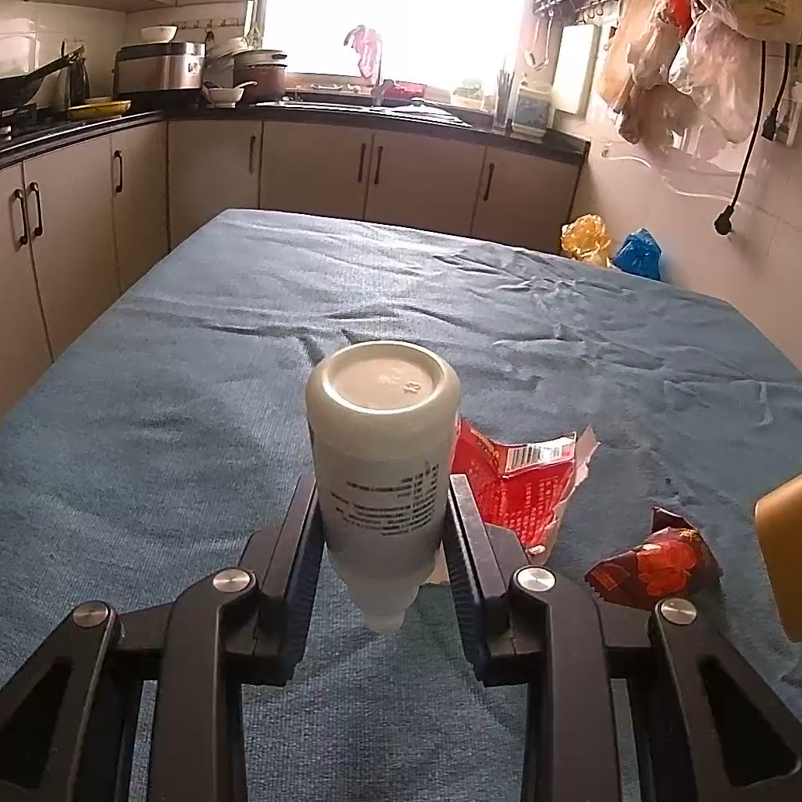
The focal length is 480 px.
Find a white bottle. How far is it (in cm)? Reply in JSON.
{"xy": [380, 404], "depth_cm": 8.4}
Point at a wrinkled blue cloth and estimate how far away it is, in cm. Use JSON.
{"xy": [130, 478], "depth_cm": 18.8}
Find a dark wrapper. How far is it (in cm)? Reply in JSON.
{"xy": [673, 561], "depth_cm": 15.2}
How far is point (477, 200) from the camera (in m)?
1.50
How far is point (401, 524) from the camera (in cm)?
9.1
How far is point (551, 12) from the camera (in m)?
1.40
